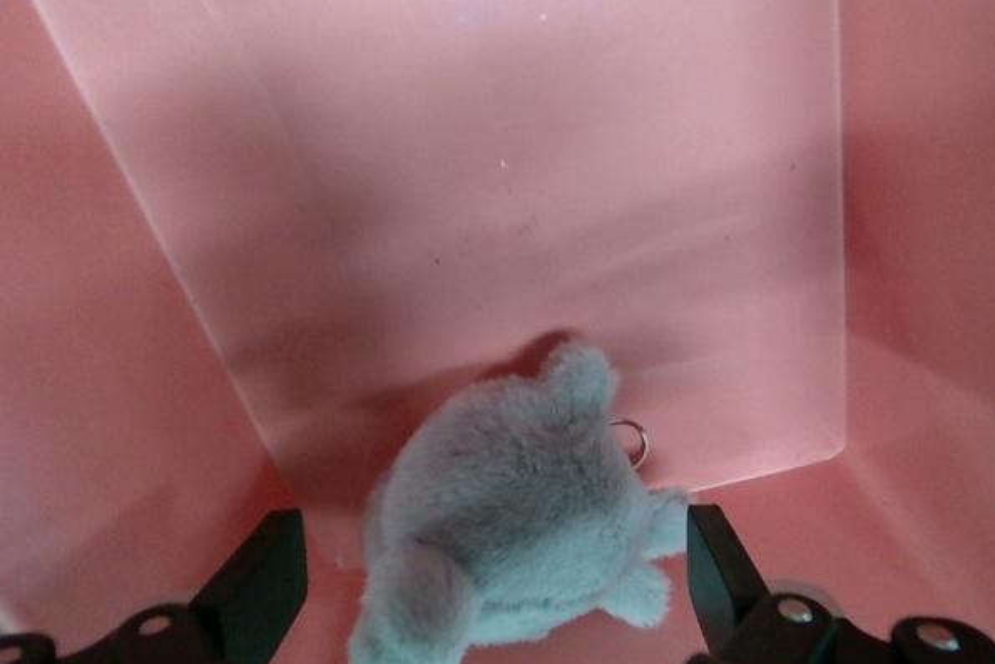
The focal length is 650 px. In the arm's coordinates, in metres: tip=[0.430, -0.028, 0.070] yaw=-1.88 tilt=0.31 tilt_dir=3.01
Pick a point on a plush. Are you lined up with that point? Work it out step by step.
Plush: pixel (514, 522)
Where the gripper would land: (495, 490)
Offset right in the image ≈ 0.004 m
Offset up in the image ≈ -0.009 m
Image right, in the arm's axes = (cos(yaw), sin(yaw)) = (cos(-1.88), sin(-1.88)) = (-0.304, -0.953)
Image up, in the arm's axes = (-sin(yaw), cos(yaw)) = (0.953, -0.304)
Move = offset right × image right + offset up × image up = 0.004 × (-0.304, -0.953) + (-0.009) × (0.953, -0.304) = (-0.010, -0.001) m
New position = tip + move = (0.430, -0.028) + (-0.010, -0.001) = (0.420, -0.029) m
Distance to move = √((-0.010)² + (-0.001)²) = 0.010 m
Lined up (within 0.02 m)? 0.010 < 0.02, so yes
